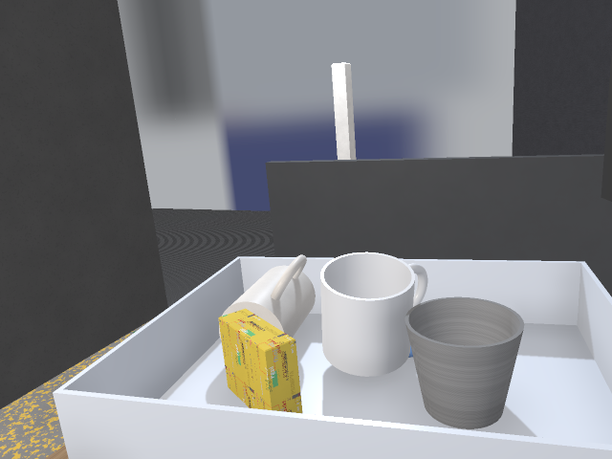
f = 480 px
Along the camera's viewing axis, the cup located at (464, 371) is 347 millimetres out.
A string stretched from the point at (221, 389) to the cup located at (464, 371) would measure 228 millimetres.
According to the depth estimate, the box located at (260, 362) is 383 millimetres from the camera.
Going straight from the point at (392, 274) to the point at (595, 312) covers 192 millimetres.
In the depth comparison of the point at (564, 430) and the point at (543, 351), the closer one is the point at (564, 430).
